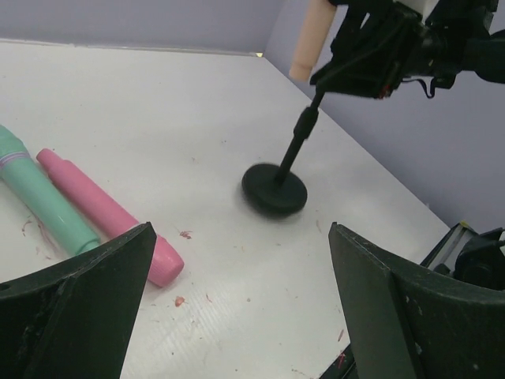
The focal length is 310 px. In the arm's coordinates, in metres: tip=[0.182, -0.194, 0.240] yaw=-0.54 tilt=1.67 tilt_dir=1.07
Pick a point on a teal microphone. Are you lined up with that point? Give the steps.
Teal microphone: pixel (27, 181)
Where the gripper would land, going straight down: (160, 371)
Error right in the picture ≈ -0.188 m
Error up in the picture ≈ 0.159 m
Picture right, in the arm's axes = (cos(yaw), sin(yaw)) = (cos(-0.54), sin(-0.54)) = (0.858, -0.514)
Picture up, in the arm's axes = (-sin(yaw), cos(yaw)) = (0.514, 0.858)
Move = error right · picture right + error up · picture up = -0.188 · (0.858, -0.514) + 0.159 · (0.514, 0.858) = (-0.080, 0.233) m
New position = tip + move = (0.182, -0.194) + (-0.080, 0.233) = (0.102, 0.039) m
Distance to move = √((-0.080)² + 0.233²) = 0.246 m
Lined up (within 0.02 m)? 0.246 ≥ 0.02, so no
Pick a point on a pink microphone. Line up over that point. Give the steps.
Pink microphone: pixel (106, 213)
Where the gripper would land, going straight down: (160, 371)
Error right in the picture ≈ -0.098 m
Error up in the picture ≈ 0.143 m
Picture right, in the arm's axes = (cos(yaw), sin(yaw)) = (cos(-0.54), sin(-0.54)) = (0.858, -0.514)
Picture up, in the arm's axes = (-sin(yaw), cos(yaw)) = (0.514, 0.858)
Move = error right · picture right + error up · picture up = -0.098 · (0.858, -0.514) + 0.143 · (0.514, 0.858) = (-0.011, 0.173) m
New position = tip + move = (0.182, -0.194) + (-0.011, 0.173) = (0.171, -0.021) m
Distance to move = √((-0.011)² + 0.173²) = 0.173 m
Lined up before moving (within 0.02 m)? 0.173 ≥ 0.02, so no
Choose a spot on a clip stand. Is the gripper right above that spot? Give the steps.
Clip stand: pixel (274, 191)
Where the gripper would land, going straight down: (160, 371)
Error right in the picture ≈ 0.116 m
Error up in the picture ≈ 0.260 m
Picture right, in the arm's axes = (cos(yaw), sin(yaw)) = (cos(-0.54), sin(-0.54)) = (0.858, -0.514)
Picture up, in the arm's axes = (-sin(yaw), cos(yaw)) = (0.514, 0.858)
Move = error right · picture right + error up · picture up = 0.116 · (0.858, -0.514) + 0.260 · (0.514, 0.858) = (0.233, 0.163) m
New position = tip + move = (0.182, -0.194) + (0.233, 0.163) = (0.415, -0.031) m
Distance to move = √(0.233² + 0.163²) = 0.284 m
Lined up (within 0.02 m)? 0.284 ≥ 0.02, so no
